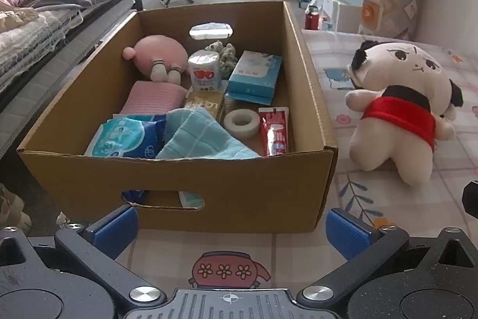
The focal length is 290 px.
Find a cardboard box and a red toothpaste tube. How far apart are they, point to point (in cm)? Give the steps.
Cardboard box: at (270, 194), depth ≈ 22.7 cm
Red toothpaste tube: at (273, 118), depth ≈ 37.9 cm
Gap across the image ≈ 7.5 cm
Depth gap = 37.9 − 22.7 = 15.2 cm
Distance = √(gap across the image² + depth gap²) = √(7.5² + 15.2²) = 16.9 cm
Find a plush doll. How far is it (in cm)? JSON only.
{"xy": [405, 95], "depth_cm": 29.1}
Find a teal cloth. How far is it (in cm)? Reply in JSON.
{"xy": [192, 134], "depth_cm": 32.5}
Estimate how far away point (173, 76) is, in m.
0.435
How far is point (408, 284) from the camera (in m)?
0.058
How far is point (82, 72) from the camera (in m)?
0.325
